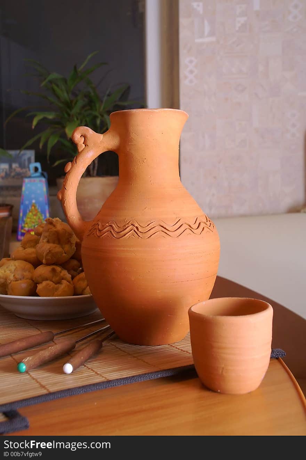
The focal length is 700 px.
The nearer to the camera, of the clay cup and the fried dough ball located at column 55, row 242, is the clay cup.
The range from the camera to the metal skewer rod located at column 53, row 351 is 64.9 cm.
In this image, the depth of the spot at column 8, row 378 is roughly 62.2 cm.
From the viewpoint of this photo, the spot at column 115, row 383 is 60.3 cm away.
